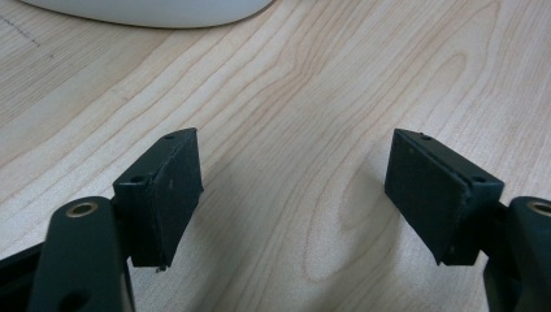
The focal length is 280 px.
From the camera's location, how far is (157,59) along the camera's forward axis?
13.0 cm

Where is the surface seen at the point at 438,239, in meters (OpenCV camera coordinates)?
(0.039, 0.020, 0.066)

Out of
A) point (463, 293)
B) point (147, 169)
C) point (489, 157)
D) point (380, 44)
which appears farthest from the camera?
point (380, 44)

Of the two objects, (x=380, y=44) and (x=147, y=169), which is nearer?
(x=147, y=169)

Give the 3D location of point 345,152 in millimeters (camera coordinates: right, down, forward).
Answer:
(28, -1, 111)

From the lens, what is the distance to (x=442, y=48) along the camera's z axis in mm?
135

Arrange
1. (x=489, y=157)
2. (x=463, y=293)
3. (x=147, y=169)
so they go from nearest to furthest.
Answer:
(x=147, y=169), (x=463, y=293), (x=489, y=157)

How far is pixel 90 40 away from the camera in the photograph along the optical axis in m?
0.134

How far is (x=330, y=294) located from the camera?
0.089 meters

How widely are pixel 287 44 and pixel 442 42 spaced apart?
0.249 ft

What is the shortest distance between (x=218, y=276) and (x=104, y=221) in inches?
1.72

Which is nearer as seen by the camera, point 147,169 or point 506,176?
point 147,169

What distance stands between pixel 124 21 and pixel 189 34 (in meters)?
0.032

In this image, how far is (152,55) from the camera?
131 millimetres

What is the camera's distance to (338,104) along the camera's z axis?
0.395ft

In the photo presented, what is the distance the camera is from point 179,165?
0.078m

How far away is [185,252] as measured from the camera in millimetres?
94

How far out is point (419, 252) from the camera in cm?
9.5

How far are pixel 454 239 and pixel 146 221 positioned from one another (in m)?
0.070

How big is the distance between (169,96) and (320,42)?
0.246 ft

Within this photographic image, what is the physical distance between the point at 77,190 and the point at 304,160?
0.279 feet

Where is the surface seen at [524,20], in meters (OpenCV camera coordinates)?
(0.129, -0.070, 0.144)

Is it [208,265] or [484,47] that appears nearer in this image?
[208,265]
